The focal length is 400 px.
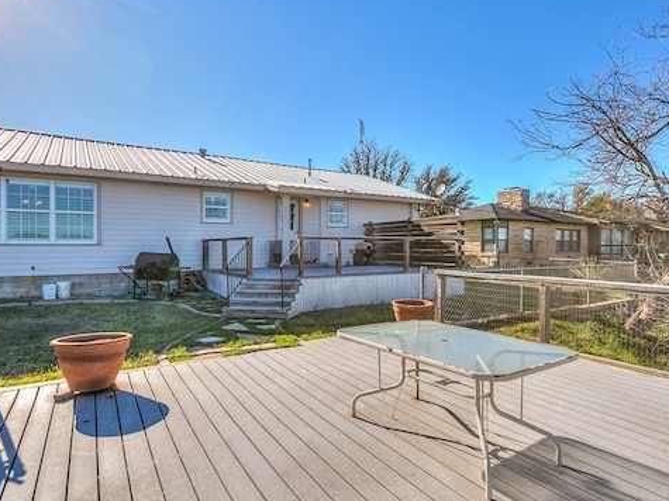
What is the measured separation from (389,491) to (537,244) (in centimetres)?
2034

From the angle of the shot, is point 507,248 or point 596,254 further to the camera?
point 596,254

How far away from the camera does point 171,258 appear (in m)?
9.34

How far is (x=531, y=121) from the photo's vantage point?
20.4 feet

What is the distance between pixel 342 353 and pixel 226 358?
1.36 meters

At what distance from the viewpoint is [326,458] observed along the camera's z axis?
2.42 metres

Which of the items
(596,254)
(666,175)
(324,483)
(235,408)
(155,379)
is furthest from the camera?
(596,254)

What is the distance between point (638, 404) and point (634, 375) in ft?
2.88

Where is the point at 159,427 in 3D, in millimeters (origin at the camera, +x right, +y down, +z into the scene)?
(-1217, 1241, 2955)

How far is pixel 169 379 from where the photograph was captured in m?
4.03

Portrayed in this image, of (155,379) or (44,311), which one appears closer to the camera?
(155,379)

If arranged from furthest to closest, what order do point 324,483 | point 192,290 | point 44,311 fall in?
point 192,290, point 44,311, point 324,483

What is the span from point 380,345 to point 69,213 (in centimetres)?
936

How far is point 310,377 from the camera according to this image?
3997 mm

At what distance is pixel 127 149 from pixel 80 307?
19.2 ft

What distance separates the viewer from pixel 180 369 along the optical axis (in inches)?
171

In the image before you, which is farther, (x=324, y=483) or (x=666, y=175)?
(x=666, y=175)

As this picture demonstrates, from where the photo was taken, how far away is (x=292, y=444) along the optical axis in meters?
2.62

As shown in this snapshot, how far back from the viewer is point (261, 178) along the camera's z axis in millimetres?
11884

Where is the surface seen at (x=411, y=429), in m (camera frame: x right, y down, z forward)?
(0.55, 1.25, 2.78)

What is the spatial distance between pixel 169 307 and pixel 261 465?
6.72 m

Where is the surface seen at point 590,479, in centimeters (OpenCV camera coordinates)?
(138, 123, 207)

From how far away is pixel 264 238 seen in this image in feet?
38.4
